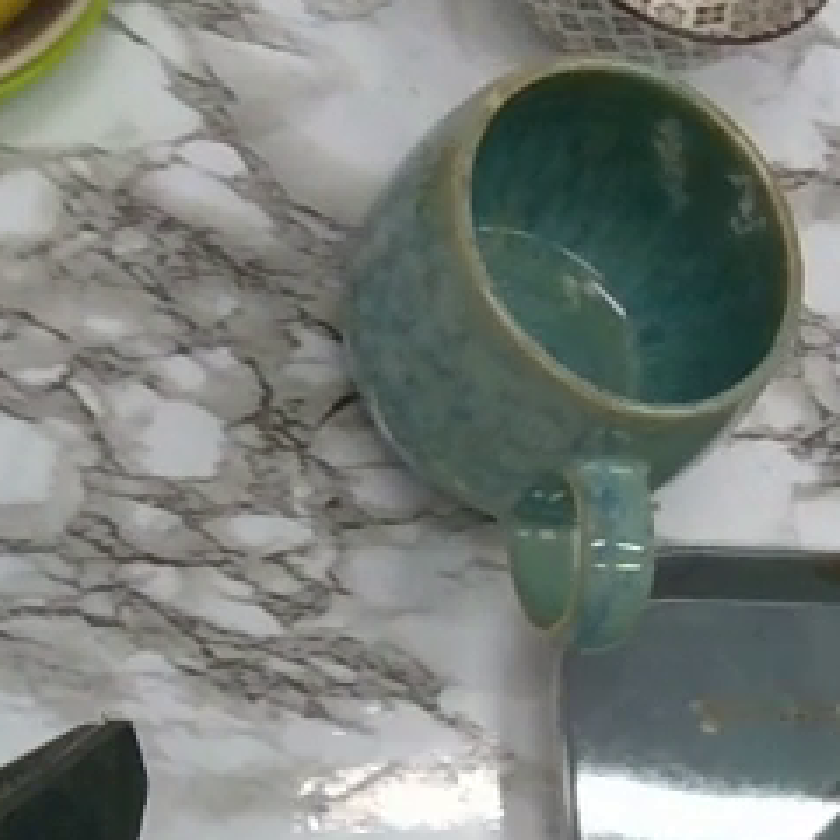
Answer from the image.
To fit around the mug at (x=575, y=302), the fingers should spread 3.9 inches.
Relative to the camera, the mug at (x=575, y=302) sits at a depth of 15.5 inches.
